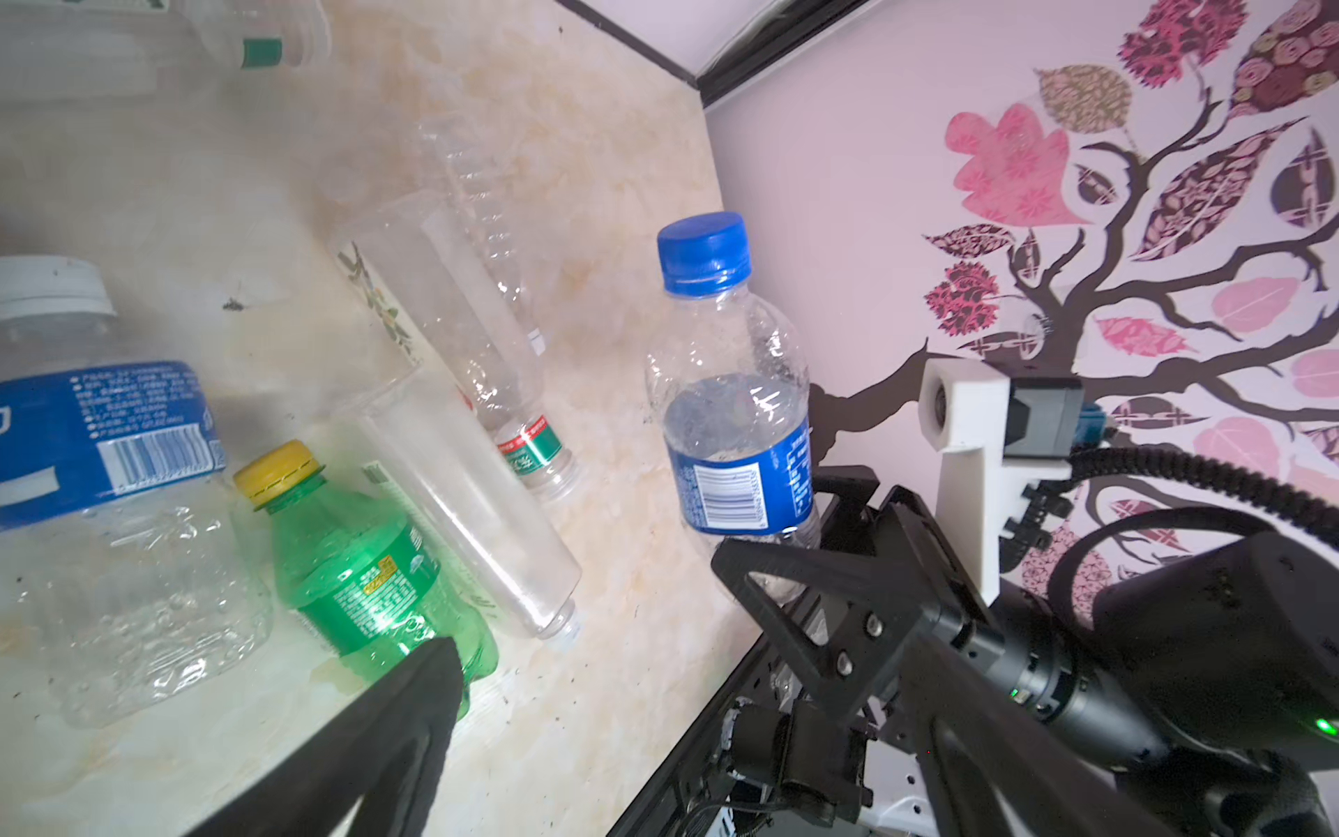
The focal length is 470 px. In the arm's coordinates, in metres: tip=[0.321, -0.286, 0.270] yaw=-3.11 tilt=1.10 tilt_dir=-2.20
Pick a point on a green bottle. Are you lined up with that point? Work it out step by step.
Green bottle: pixel (364, 566)
Spot straight below the gripper: (330, 608)
Gap right in the picture ≈ 0.009 m
Gap up in the picture ≈ 0.017 m
Picture right, in the arm's axes = (cos(yaw), sin(yaw)) = (cos(-3.11), sin(-3.11)) = (-1.000, -0.032)
Picture up, in the arm's axes = (-sin(yaw), cos(yaw)) = (0.032, -1.000)
Move = gap right · picture right + gap up · picture up = 0.009 · (-1.000, -0.032) + 0.017 · (0.032, -1.000) = (-0.008, -0.017) m
New position = tip + move = (0.321, -0.286) + (-0.008, -0.017) = (0.313, -0.303) m
Distance to move = √((-0.008)² + (-0.017)²) = 0.019 m
Lined up (within 0.02 m)? 0.019 < 0.02, so yes
